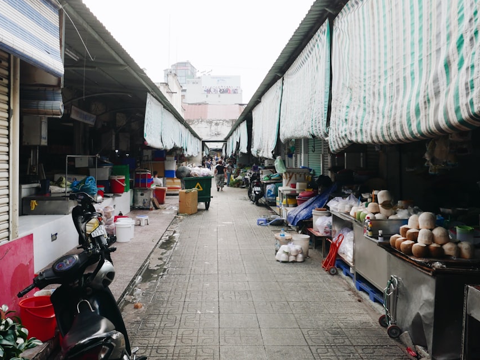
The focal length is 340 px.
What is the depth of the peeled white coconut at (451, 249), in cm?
351.6
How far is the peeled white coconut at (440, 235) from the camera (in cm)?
360.5
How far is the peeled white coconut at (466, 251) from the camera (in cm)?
347.5
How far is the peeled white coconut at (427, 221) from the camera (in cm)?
381.4
